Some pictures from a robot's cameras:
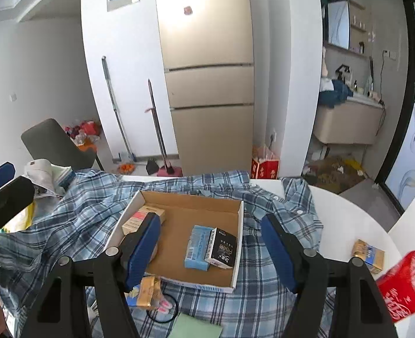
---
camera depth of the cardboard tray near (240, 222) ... 13 in
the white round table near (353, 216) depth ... 13 in
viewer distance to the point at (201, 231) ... 13 in
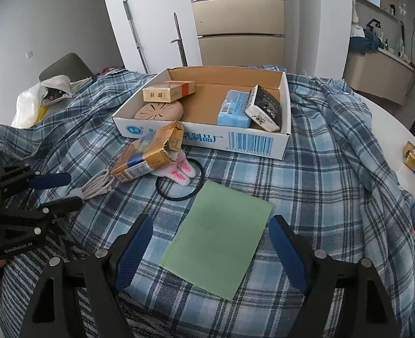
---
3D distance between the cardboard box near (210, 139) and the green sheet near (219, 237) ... 4 in
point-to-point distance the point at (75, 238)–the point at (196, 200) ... 6 in
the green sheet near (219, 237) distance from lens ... 6 in
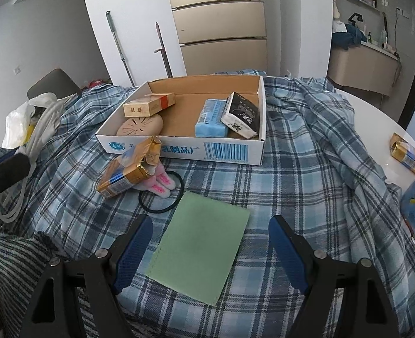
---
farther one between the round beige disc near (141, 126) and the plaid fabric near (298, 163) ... The round beige disc
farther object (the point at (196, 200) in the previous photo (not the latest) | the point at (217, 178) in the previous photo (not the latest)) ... The point at (217, 178) in the previous photo (not the latest)
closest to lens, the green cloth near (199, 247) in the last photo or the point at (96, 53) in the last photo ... The green cloth near (199, 247) in the last photo
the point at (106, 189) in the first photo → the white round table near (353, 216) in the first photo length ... 27 in
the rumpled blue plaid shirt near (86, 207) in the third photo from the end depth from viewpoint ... 15 in
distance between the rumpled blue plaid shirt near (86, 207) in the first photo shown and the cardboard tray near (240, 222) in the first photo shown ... 15 in
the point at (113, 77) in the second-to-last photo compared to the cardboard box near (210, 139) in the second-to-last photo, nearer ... The cardboard box near (210, 139) in the second-to-last photo
